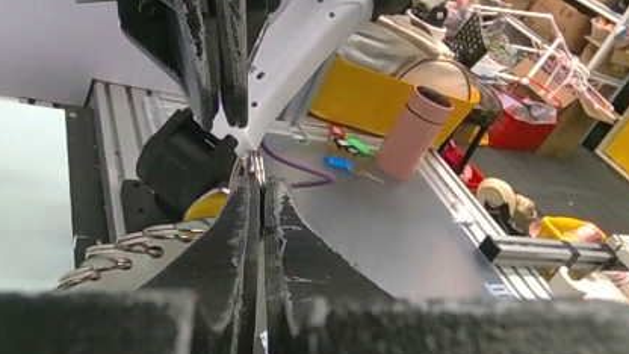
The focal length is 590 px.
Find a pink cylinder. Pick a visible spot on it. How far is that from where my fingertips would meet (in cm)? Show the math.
Where the fingertips would meet: pixel (260, 183), depth ≈ 14.9 cm
Pink cylinder: pixel (425, 112), depth ≈ 85.7 cm
Forward = object depth − fingertip depth = 85.7 − 14.9 = 70.8 cm
Right of the fingertips ≈ 23.0 cm
Down from the fingertips ≈ -1.9 cm
Distance = √(forward² + right² + down²) = √(70.8² + 23.0² + (-1.9)²) = 74.5 cm
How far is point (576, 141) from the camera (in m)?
4.056
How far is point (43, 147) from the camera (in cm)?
64.9
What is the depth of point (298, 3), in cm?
53.0
